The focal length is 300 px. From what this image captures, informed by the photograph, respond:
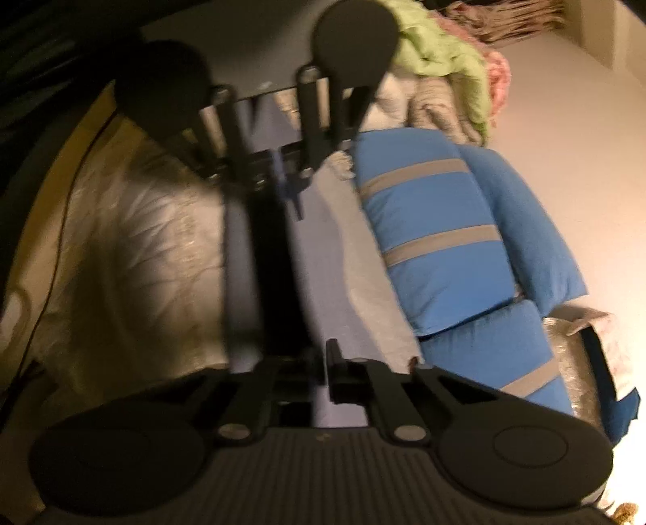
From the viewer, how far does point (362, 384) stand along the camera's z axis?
89mm

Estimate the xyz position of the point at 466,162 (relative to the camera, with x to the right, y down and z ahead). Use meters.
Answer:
(0.471, -0.353, 0.839)

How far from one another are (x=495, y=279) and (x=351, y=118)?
0.66 m

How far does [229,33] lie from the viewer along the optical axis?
78mm

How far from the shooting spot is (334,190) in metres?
0.61

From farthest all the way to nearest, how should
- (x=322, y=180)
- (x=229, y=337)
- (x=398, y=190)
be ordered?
(x=398, y=190)
(x=322, y=180)
(x=229, y=337)

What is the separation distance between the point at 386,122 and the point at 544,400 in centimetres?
82.2

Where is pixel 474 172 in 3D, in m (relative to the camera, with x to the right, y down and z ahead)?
(0.489, -0.316, 0.819)

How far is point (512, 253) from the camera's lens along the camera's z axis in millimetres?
713

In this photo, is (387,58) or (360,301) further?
(360,301)

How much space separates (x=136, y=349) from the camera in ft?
0.46

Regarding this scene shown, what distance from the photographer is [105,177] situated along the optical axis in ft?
0.71

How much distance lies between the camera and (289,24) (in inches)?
3.22

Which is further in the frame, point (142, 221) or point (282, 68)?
point (142, 221)

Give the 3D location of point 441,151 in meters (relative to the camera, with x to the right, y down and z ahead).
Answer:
(0.343, -0.341, 0.749)

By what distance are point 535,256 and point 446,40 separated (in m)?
0.65

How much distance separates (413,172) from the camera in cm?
73.1

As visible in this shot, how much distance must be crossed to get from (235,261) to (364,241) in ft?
1.54

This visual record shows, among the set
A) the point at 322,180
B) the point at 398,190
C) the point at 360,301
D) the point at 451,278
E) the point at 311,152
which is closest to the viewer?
the point at 311,152

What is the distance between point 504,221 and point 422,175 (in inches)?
11.36

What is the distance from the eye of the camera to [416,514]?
0.108 ft

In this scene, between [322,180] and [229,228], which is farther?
[322,180]
